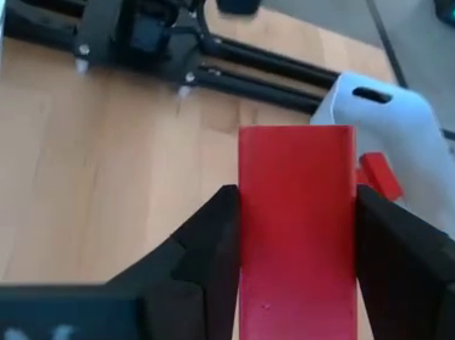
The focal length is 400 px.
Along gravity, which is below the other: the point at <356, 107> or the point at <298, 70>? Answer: It's the point at <298, 70>.
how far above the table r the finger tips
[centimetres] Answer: The tips are 23.5 centimeters up.
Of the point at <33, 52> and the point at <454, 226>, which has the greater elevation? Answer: It's the point at <454, 226>.
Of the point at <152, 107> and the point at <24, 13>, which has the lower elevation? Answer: The point at <152, 107> is lower.
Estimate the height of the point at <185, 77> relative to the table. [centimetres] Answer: It's 2.1 centimeters up.
